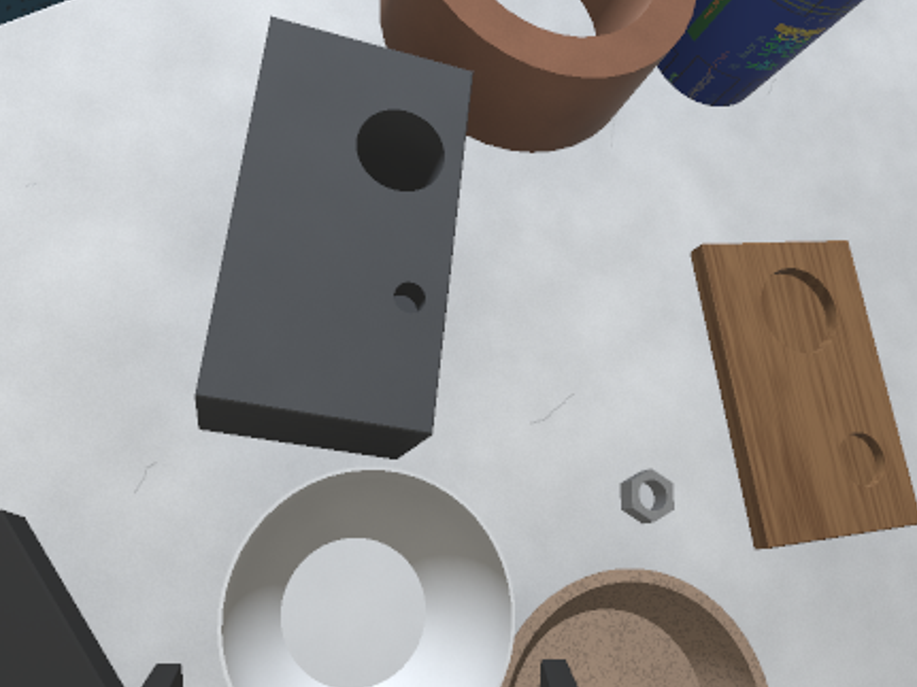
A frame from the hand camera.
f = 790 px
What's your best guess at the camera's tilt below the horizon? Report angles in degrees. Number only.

66

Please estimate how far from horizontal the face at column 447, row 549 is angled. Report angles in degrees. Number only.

57

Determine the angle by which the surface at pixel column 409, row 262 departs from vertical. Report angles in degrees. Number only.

90

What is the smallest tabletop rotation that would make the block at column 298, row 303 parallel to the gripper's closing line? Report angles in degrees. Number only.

83

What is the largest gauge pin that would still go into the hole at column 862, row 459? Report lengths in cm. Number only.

2.1

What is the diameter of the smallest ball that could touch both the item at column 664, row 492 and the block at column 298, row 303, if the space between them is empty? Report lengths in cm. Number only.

8.1

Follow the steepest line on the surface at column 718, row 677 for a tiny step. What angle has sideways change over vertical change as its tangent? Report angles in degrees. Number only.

30

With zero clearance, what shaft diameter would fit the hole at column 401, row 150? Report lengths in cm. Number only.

2.7

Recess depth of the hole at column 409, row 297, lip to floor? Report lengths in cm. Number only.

1.1

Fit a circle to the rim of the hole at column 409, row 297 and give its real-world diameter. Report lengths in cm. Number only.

0.9

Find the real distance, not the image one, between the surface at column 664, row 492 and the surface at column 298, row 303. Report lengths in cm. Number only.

14.4

